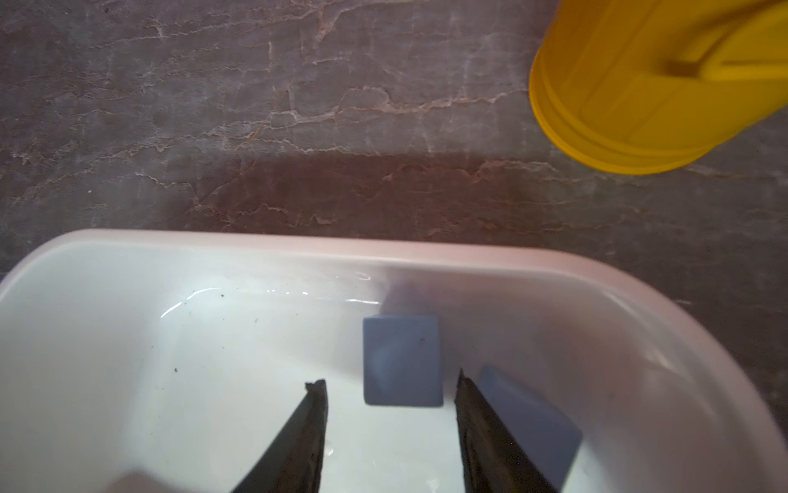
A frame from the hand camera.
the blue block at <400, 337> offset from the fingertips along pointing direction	1.6 centimeters
